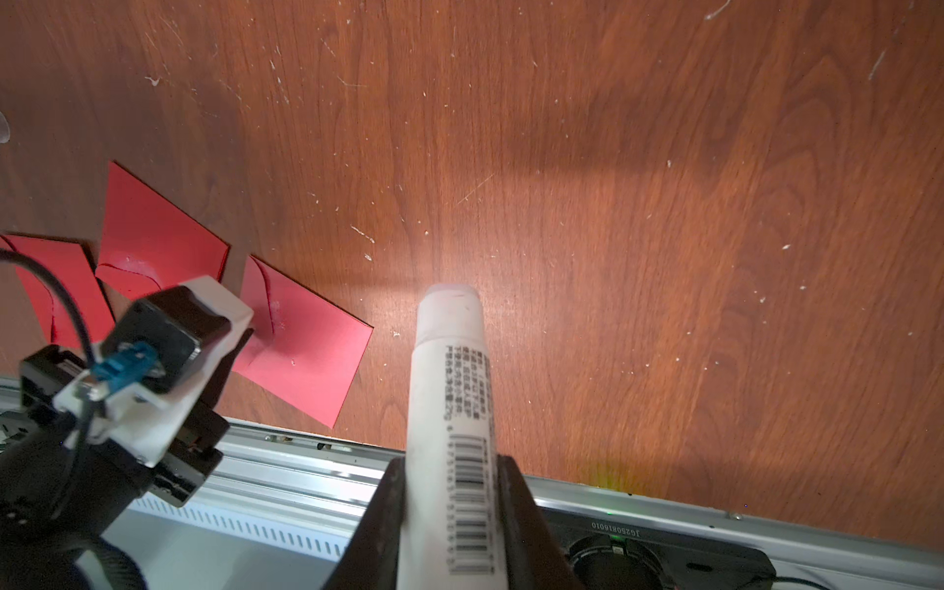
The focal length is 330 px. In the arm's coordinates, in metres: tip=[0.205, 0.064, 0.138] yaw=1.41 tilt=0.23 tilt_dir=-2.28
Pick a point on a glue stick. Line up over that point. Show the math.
Glue stick: at (449, 389)
Going straight down, the gripper lands at: (496, 303)
Offset right in the picture: about -0.003 m
Offset up in the picture: about 0.029 m (as if seen from straight overhead; perspective puts the point's pixel below the landing spot)
Picture right, in the arm's axes = (cos(yaw), sin(yaw)) = (cos(1.41), sin(1.41)) = (0.160, 0.987)
Picture up, in the arm's axes = (-sin(yaw), cos(yaw)) = (-0.987, 0.160)
Move = offset right * picture right + offset up * picture up = -0.003 * (0.160, 0.987) + 0.029 * (-0.987, 0.160) = (-0.029, 0.002) m
New position = tip + move = (0.205, 0.064) + (-0.029, 0.002) = (0.176, 0.066) m
Distance to move = sqrt((-0.029)^2 + 0.002^2) = 0.029 m
Lined up to begin with (within 0.02 m)? 0.029 >= 0.02, so no
